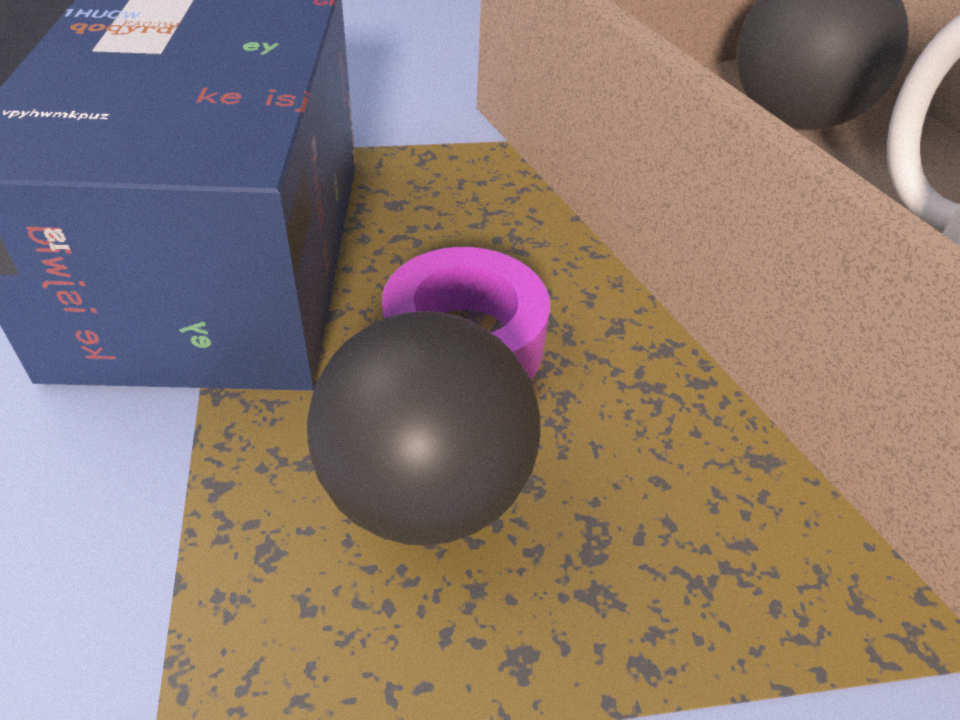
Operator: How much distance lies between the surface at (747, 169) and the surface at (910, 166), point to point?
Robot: I'd say 9.0 centimetres.
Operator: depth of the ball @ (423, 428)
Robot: Estimated at 16.5 centimetres.
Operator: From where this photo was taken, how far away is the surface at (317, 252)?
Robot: About 23.7 centimetres.
